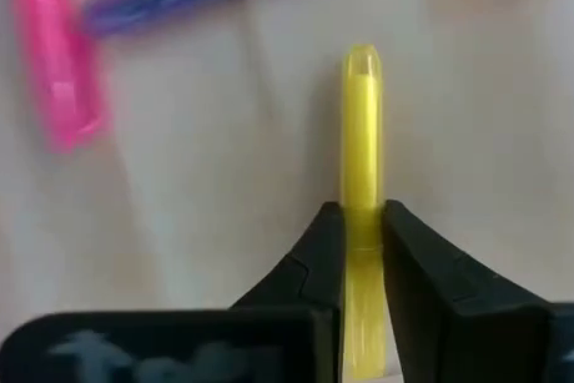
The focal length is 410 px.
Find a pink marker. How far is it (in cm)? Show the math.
Pixel: (60, 51)
Opposite edges: (23, 45), (83, 32)
Size in the image = √((83 - 23)² + (45 - 32)²) = 61 px
Real size ≈ 1.8 cm
Distance = focal length × real size / size in the image = 410 × 1.8 / 61 = 12.1 cm
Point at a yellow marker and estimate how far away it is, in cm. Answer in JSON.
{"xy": [362, 147], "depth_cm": 10.0}
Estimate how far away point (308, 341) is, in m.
0.035
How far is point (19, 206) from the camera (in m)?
0.120
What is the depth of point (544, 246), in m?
0.110
